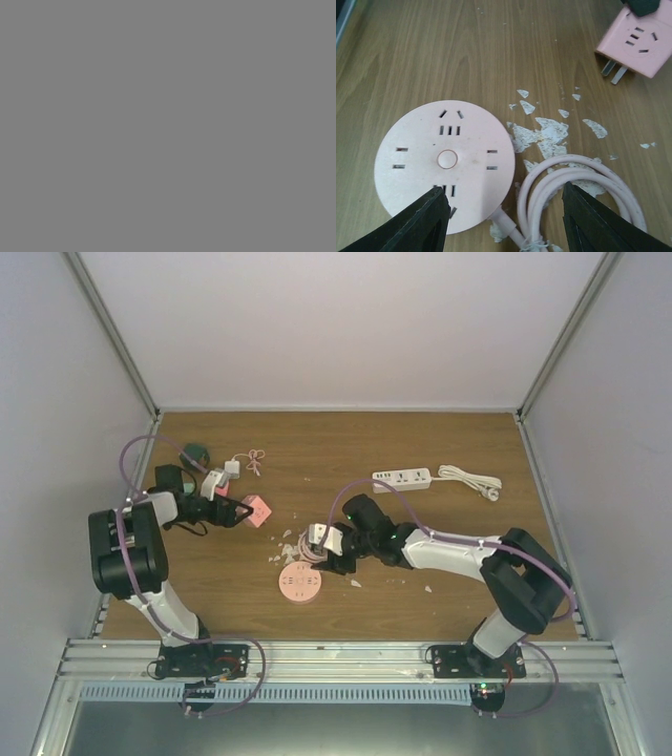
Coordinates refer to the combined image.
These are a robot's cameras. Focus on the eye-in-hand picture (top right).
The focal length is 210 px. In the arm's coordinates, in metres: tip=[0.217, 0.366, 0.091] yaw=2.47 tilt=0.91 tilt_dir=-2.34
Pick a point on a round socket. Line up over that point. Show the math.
Round socket: pixel (447, 158)
Spot straight below the gripper: (496, 206)
Offset right in the image ~ -0.038 m
Offset up in the image ~ 0.033 m
Image right, in the arm's axes = (cos(yaw), sin(yaw)) = (cos(2.47), sin(2.47)) = (-0.783, 0.622)
Image up, in the arm's axes = (-sin(yaw), cos(yaw)) = (-0.622, -0.783)
Move = offset right * image right + offset up * image up = -0.038 * (-0.783, 0.622) + 0.033 * (-0.622, -0.783) = (0.009, -0.049) m
Target = tip + move = (0.217, 0.366) + (0.009, -0.049) = (0.226, 0.317) m
Distance to move = sqrt(0.009**2 + (-0.049)**2) = 0.050 m
Lined up already (within 0.02 m)? 0.050 >= 0.02, so no
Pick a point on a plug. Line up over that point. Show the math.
Plug: pixel (638, 42)
Spot straight below the gripper: (496, 206)
Offset right in the image ~ 0.126 m
Offset up in the image ~ 0.139 m
Image right, in the arm's axes = (cos(yaw), sin(yaw)) = (cos(2.47), sin(2.47)) = (-0.783, 0.622)
Image up, in the arm's axes = (-sin(yaw), cos(yaw)) = (-0.622, -0.783)
Move = offset right * image right + offset up * image up = 0.126 * (-0.783, 0.622) + 0.139 * (-0.622, -0.783) = (-0.185, -0.030) m
Target = tip + move = (0.217, 0.366) + (-0.185, -0.030) = (0.032, 0.336) m
Distance to move = sqrt((-0.185)**2 + (-0.030)**2) = 0.187 m
Lined up already (within 0.02 m)? 0.187 >= 0.02, so no
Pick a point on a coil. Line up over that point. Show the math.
Coil: pixel (587, 174)
Spot straight below the gripper: (496, 206)
Offset right in the image ~ 0.078 m
Offset up in the image ~ 0.027 m
Image right, in the arm's axes = (cos(yaw), sin(yaw)) = (cos(2.47), sin(2.47)) = (-0.783, 0.622)
Image up, in the arm's axes = (-sin(yaw), cos(yaw)) = (-0.622, -0.783)
Move = offset right * image right + offset up * image up = 0.078 * (-0.783, 0.622) + 0.027 * (-0.622, -0.783) = (-0.078, 0.027) m
Target = tip + move = (0.217, 0.366) + (-0.078, 0.027) = (0.139, 0.393) m
Distance to move = sqrt((-0.078)**2 + 0.027**2) = 0.083 m
Lined up already (within 0.02 m)? 0.083 >= 0.02, so no
